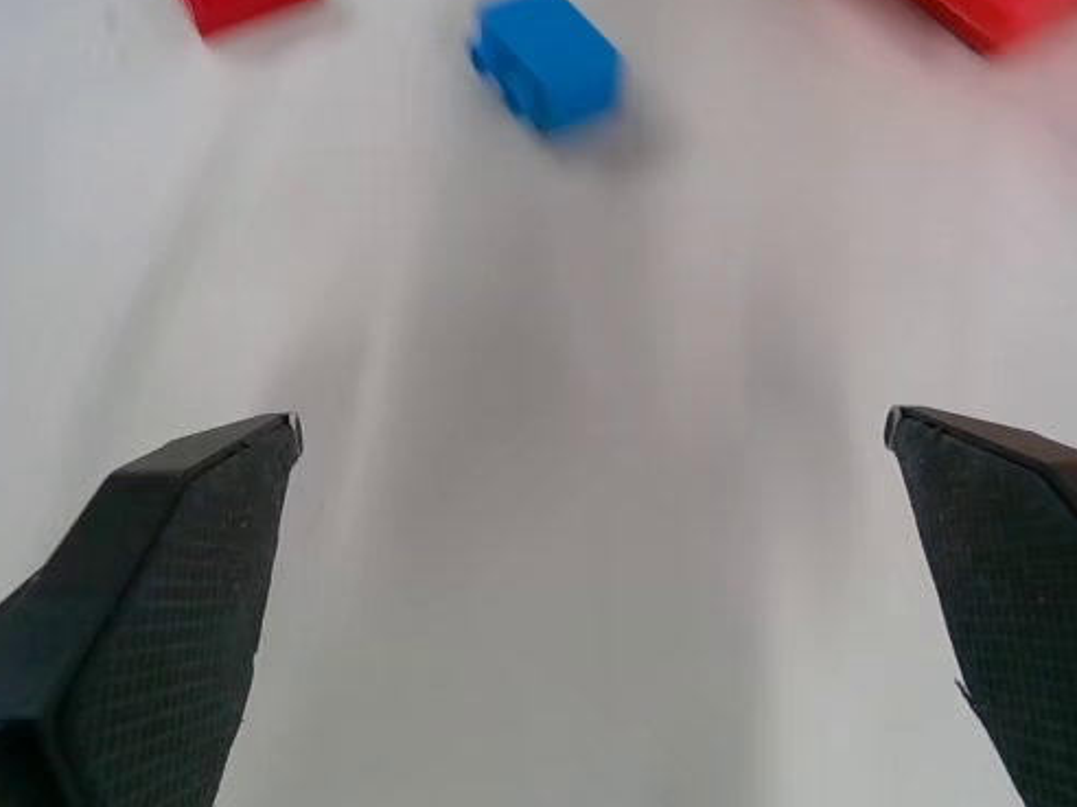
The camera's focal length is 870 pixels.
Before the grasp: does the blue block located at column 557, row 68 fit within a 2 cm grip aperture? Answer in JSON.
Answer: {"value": false}
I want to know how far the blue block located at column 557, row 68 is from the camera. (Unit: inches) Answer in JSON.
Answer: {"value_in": 7.5}
